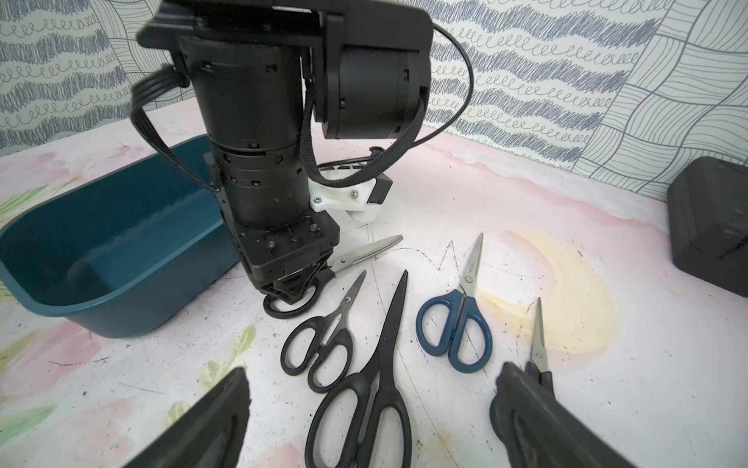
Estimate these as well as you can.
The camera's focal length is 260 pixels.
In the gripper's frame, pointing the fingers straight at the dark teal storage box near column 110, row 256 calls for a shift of 29.3 cm left and 6.8 cm down.
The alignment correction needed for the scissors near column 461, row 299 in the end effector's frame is 8.8 cm right and 8.6 cm down.
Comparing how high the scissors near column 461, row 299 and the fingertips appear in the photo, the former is higher.
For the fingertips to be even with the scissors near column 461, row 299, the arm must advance 14.1 cm.
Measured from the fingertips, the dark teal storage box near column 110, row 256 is 35.2 cm away.
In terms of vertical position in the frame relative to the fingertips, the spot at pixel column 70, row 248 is further up.
